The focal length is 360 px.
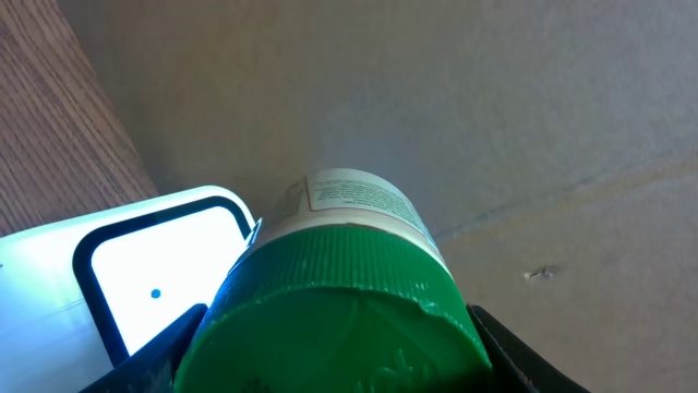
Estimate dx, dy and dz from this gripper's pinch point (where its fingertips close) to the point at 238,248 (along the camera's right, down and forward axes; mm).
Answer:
(-59, -5, 101)

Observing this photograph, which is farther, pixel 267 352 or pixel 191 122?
pixel 191 122

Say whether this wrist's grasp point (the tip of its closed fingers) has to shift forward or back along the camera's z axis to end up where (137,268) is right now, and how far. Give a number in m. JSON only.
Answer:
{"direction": "forward", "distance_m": 0.062}

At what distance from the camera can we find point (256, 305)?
0.064 metres

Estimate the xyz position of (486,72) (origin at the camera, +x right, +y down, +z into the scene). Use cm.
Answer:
(7.9, -6.8, 19.6)

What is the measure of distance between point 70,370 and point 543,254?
0.234 m

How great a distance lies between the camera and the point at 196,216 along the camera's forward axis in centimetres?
18.4

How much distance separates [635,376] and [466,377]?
21.0 cm

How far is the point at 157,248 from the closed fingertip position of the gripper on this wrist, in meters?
0.113

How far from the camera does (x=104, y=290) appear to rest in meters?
0.144

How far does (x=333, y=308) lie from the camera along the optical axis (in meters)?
0.064

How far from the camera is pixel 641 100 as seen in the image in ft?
0.579

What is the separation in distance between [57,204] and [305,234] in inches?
8.03

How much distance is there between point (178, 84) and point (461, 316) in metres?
0.266

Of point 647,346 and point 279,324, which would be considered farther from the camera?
point 647,346

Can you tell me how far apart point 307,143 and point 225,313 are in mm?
183

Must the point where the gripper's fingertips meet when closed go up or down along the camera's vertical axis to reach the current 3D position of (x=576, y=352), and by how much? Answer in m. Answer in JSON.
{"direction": "down", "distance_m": 0.060}

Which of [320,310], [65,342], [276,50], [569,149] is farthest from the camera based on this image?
[276,50]

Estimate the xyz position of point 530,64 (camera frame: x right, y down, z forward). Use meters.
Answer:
(0.099, -0.070, 0.189)

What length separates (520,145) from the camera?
19.8 centimetres

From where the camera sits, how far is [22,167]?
0.649ft

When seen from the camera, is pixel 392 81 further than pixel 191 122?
No

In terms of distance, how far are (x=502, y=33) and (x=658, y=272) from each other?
154 millimetres

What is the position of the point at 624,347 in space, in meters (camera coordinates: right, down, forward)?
(0.161, 0.088, 0.202)

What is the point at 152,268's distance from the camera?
16.1cm

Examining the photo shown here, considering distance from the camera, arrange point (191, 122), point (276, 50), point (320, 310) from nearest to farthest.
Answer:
1. point (320, 310)
2. point (276, 50)
3. point (191, 122)

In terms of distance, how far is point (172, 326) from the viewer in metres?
0.078
